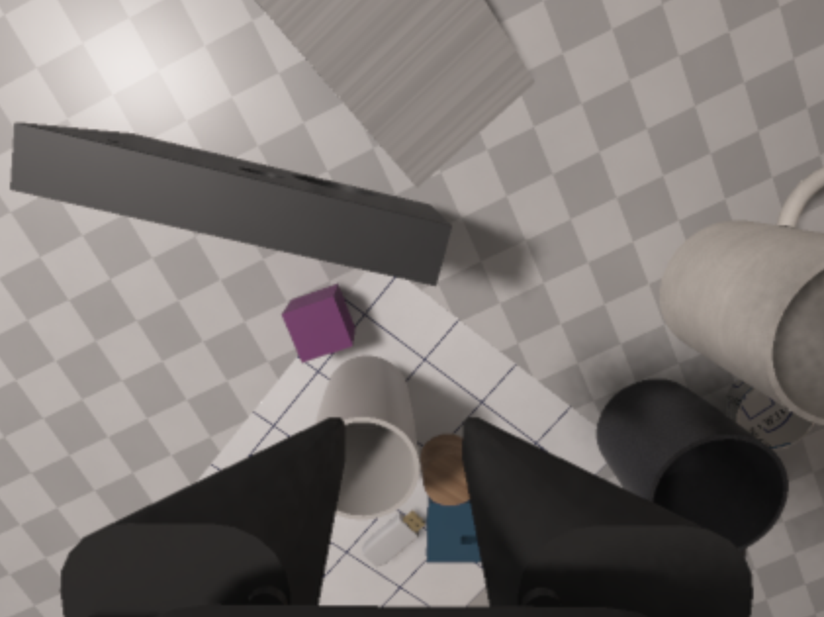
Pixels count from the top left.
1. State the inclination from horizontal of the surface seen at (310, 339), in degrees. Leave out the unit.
0
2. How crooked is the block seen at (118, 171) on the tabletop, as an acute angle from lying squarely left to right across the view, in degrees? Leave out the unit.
14
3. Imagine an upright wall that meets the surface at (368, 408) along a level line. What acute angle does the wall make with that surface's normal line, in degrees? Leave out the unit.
89
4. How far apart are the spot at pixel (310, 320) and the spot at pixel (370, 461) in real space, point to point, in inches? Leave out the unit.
4
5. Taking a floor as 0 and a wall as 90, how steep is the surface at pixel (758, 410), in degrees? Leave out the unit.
0
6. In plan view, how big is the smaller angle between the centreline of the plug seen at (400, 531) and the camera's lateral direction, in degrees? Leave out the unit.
43
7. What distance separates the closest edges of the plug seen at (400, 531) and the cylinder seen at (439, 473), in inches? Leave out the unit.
1
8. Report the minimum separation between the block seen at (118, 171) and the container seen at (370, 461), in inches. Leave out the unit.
3
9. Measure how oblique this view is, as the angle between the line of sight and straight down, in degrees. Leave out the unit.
17
